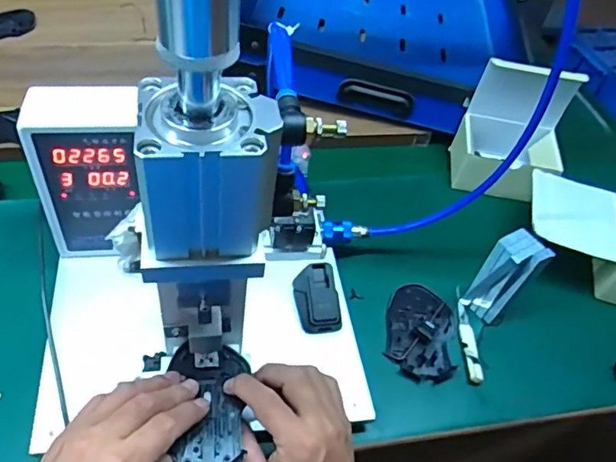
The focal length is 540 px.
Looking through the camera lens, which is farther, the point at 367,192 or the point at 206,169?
the point at 367,192

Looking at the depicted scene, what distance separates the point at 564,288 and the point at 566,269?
2.4 centimetres

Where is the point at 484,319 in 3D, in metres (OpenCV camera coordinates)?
(0.197, 0.099, 0.619)

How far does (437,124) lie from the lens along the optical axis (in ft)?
2.582

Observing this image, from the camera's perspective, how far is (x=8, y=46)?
82.9cm

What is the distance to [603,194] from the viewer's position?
2.253 feet

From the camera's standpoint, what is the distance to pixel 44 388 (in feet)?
1.539

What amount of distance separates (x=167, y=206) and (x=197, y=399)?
0.727 ft

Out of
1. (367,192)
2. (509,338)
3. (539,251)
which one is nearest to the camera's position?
(539,251)

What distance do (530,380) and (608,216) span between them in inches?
8.91

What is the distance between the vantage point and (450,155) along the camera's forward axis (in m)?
0.794

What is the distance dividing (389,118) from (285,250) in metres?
0.309

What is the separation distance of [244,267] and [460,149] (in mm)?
558

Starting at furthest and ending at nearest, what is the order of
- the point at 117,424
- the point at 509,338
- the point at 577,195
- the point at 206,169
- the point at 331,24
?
the point at 331,24 → the point at 577,195 → the point at 509,338 → the point at 117,424 → the point at 206,169

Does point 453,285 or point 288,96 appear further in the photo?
point 453,285

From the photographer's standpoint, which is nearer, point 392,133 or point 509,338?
point 509,338

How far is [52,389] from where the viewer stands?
0.468 meters

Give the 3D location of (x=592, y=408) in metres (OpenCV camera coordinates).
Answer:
(0.288, 0.180, 0.568)

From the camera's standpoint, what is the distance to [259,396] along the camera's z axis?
428 millimetres

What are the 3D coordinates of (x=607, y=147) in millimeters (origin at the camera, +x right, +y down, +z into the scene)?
(505, -141, 949)

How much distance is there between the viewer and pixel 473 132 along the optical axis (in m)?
0.761

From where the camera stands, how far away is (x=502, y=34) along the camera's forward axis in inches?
41.27

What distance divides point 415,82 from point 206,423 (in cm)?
52.9
